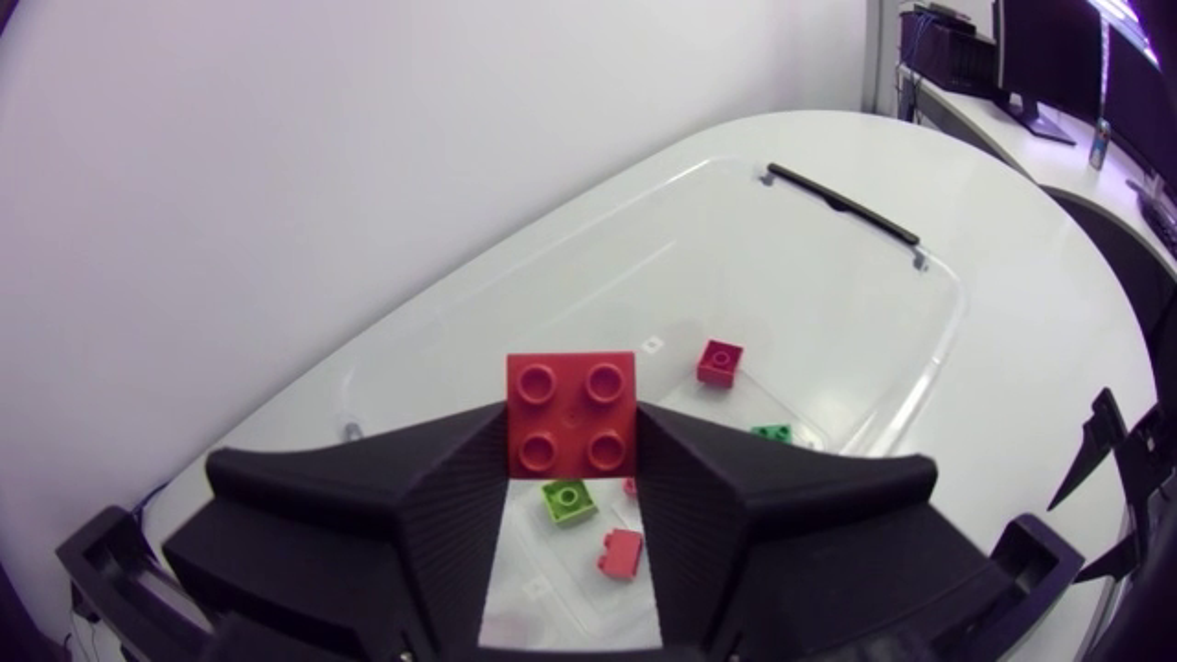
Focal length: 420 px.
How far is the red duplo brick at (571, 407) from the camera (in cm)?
10.0
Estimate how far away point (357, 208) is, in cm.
42.0
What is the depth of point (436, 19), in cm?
35.8
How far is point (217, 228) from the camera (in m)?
0.318
